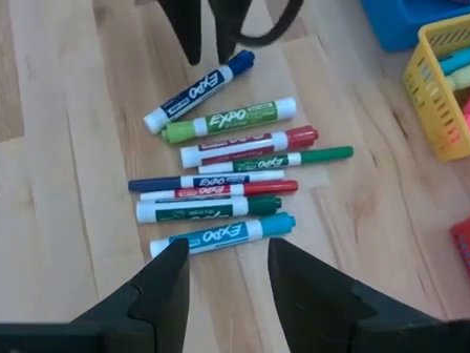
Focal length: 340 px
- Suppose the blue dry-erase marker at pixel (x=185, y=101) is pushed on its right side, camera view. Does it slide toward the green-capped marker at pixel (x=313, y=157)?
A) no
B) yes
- A)
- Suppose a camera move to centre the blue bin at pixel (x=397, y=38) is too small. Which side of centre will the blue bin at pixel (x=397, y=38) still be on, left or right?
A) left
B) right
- B)
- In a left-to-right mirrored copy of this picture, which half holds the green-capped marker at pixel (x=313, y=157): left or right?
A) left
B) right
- A)
